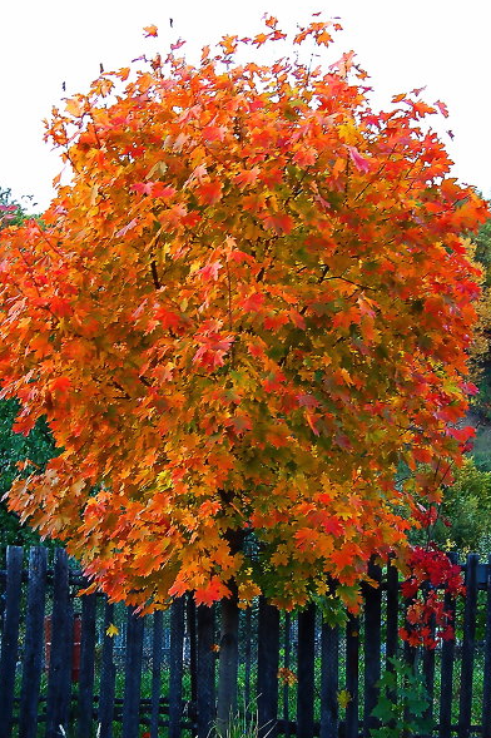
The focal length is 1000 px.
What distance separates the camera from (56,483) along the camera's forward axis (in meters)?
6.72

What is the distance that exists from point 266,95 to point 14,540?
8826 millimetres

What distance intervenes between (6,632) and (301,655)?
255cm

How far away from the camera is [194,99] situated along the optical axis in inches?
237

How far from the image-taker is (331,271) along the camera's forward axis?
5.93m

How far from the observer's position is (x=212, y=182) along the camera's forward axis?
5.54 meters

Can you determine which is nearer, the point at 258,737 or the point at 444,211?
the point at 444,211

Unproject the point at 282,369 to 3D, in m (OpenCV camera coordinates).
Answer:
(0.22, 0.00, 5.96)

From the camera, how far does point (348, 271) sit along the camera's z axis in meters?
5.90

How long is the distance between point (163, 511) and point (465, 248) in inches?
97.8

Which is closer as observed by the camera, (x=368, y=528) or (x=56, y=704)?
(x=368, y=528)

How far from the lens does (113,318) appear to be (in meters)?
6.01

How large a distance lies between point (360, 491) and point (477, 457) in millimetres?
32924

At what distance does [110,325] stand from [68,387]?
46 cm

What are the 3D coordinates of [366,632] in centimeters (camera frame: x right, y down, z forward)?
(96, 208, 789)

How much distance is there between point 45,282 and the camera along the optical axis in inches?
239

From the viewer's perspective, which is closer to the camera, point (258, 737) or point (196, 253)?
point (196, 253)

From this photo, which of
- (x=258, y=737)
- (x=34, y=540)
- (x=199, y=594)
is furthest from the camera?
(x=34, y=540)

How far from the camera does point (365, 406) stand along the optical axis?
6.21 m

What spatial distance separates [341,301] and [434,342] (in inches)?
30.4

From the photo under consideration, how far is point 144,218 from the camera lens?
578 centimetres

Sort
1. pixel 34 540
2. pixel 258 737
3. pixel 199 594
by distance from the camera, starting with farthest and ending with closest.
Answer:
1. pixel 34 540
2. pixel 258 737
3. pixel 199 594

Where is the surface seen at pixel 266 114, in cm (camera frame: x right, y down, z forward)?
(12, -148, 589)
